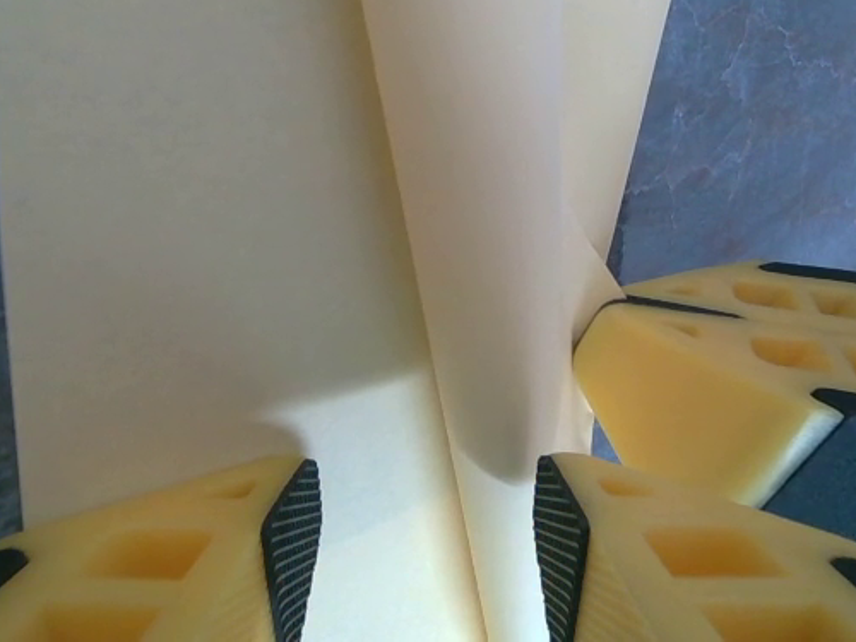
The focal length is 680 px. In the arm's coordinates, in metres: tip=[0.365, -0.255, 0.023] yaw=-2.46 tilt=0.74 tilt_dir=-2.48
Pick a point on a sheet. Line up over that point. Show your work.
Sheet: at (184, 163)
Going straight down, the gripper lands at: (375, 442)
Gap right in the picture ~ -0.021 m
Gap up in the picture ~ 0.049 m
Picture right, in the arm's axes = (cos(yaw), sin(yaw)) = (cos(-2.46), sin(-2.46)) = (-0.777, -0.630)
Picture up, in the arm's axes = (-sin(yaw), cos(yaw)) = (0.630, -0.777)
Move = gap right * picture right + gap up * picture up = -0.021 * (-0.777, -0.630) + 0.049 * (0.630, -0.777) = (0.047, -0.025) m
New position = tip + move = (0.365, -0.255) + (0.047, -0.025) = (0.412, -0.280) m
Distance to move = sqrt(0.047**2 + (-0.025)**2) = 0.053 m
Lined up before moving (within 0.02 m)? 0.053 >= 0.02, so no
